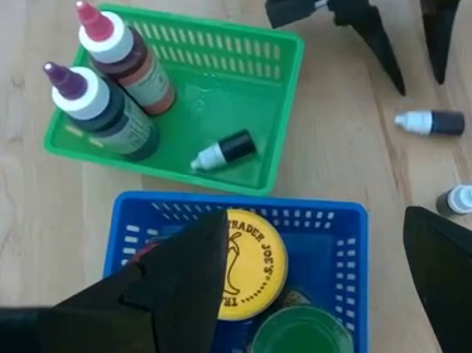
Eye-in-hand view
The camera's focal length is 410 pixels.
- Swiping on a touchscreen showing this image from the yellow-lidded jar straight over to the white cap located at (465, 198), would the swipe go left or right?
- right
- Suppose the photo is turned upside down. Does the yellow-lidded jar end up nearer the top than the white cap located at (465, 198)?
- yes
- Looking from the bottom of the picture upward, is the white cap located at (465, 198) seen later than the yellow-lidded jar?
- yes
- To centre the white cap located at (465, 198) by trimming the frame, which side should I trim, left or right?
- left
